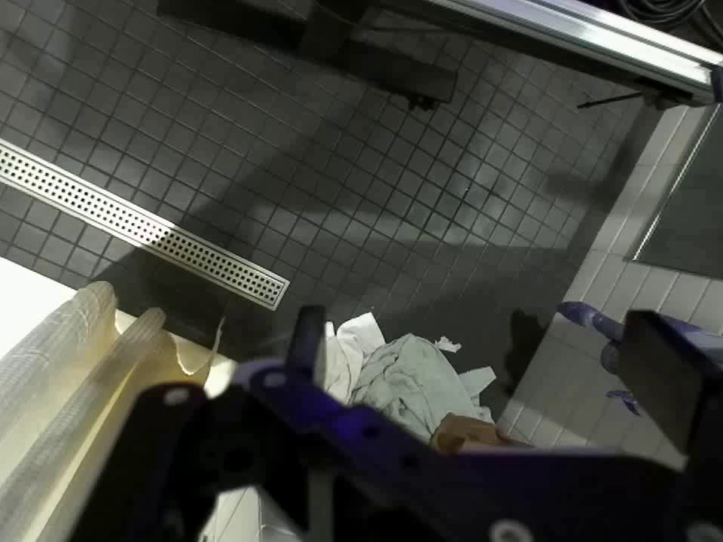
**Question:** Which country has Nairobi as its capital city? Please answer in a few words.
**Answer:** Kenya

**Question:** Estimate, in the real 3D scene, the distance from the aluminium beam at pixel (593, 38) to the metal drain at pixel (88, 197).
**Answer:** 1.03 meters

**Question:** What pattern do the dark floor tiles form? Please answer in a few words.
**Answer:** A grid of small squares

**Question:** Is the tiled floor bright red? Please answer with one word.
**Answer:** No

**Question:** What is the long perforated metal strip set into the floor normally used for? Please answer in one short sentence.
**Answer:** It is normally used to drain water from the floor.

